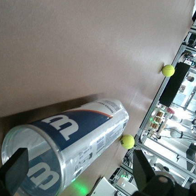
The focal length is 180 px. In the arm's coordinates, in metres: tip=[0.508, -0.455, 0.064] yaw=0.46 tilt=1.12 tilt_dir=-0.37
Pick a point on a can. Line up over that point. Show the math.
Can: pixel (77, 135)
Spot straight below the gripper: (75, 155)
Error right in the image ≈ 0.016 m
Error up in the image ≈ 0.003 m
Image right, in the arm's axes = (cos(yaw), sin(yaw)) = (cos(0.46), sin(0.46)) = (0.896, 0.444)
Image up, in the arm's axes = (-sin(yaw), cos(yaw)) = (-0.444, 0.896)
Move = error right × image right + error up × image up = 0.016 × (0.896, 0.444) + 0.003 × (-0.444, 0.896) = (0.013, 0.010) m
Target = tip + move = (0.508, -0.455) + (0.013, 0.010) = (0.521, -0.445) m
Distance to move = √(0.013² + 0.010²) = 0.016 m
Lined up before the move (within 0.02 m)? 0.016 < 0.02, so yes
